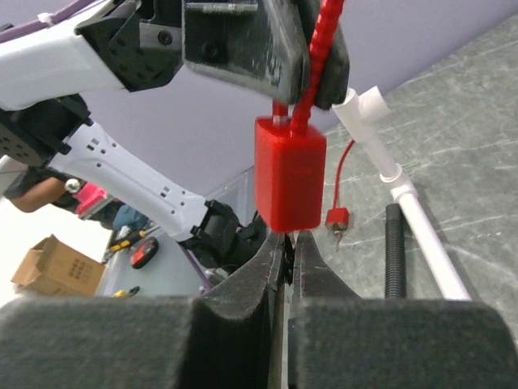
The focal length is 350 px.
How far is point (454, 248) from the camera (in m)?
0.427
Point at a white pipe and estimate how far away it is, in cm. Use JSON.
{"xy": [363, 109], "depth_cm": 42.0}
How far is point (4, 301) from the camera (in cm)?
219.1
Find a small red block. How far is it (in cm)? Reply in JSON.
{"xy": [289, 156], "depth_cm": 9.9}
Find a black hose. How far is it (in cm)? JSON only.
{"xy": [394, 259], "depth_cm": 44.2}
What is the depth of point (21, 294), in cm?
227.2
